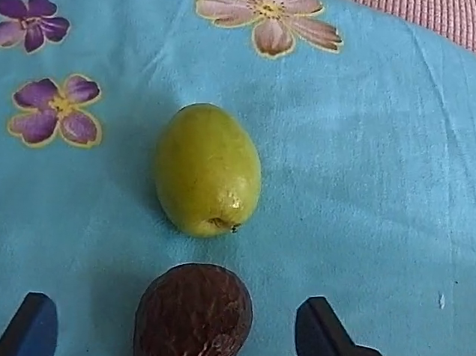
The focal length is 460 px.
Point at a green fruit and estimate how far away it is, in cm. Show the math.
Position in the image: (208, 164)
Opposite edges: (207, 104), (207, 236)
Size in pixels = 236 - 104 = 132 px
Actual size: about 4.8 cm
Distance from the camera = focal length * actual size / size in pixels = 460 * 4.8 / 132 = 16.7 cm
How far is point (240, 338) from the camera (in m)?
0.130
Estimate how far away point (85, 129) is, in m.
0.186
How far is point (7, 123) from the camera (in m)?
0.181
